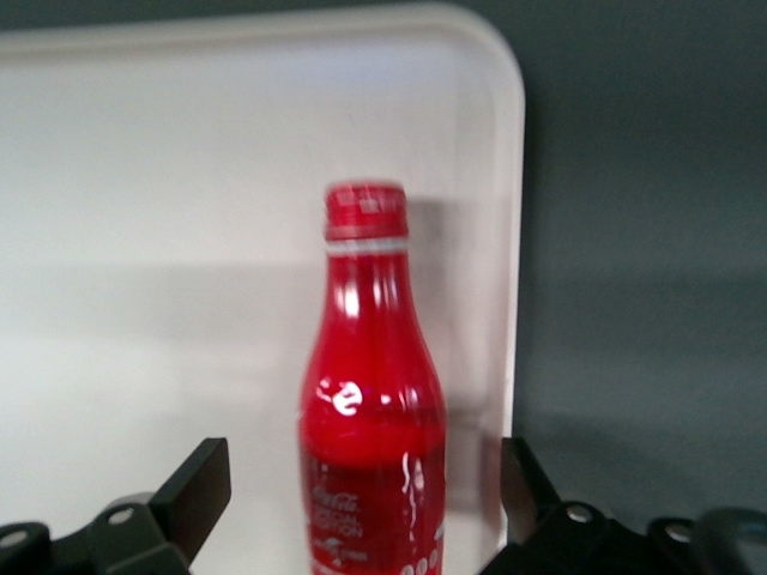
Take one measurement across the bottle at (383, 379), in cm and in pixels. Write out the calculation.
Physical size ~ 4.9 cm
Edge pixels: (305, 379), (438, 379)
Apparent size = 438 - 305 = 133 px
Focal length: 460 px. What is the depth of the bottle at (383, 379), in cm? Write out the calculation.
Depth = focal length * physical size / apparent size = 460 * 4.9 / 133 = 16.9 cm
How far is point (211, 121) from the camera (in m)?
0.207
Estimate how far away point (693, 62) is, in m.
0.173
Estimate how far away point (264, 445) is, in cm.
21.7
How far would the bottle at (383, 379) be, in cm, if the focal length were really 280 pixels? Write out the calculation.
Depth = focal length * physical size / apparent size = 280 * 4.9 / 133 = 10.3 cm
